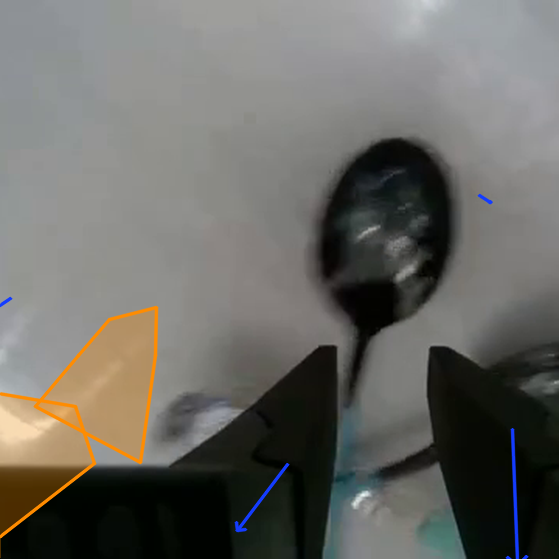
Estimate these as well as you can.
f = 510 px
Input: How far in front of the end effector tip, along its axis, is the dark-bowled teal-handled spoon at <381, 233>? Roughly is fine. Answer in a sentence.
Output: The forward distance from the fingertips along the tool axis to the dark-bowled teal-handled spoon at <381, 233> is 2cm.
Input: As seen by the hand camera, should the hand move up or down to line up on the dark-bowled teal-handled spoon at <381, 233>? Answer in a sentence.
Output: The gripper, to aim squarely at the dark-bowled teal-handled spoon at <381, 233>, must move in the image up.
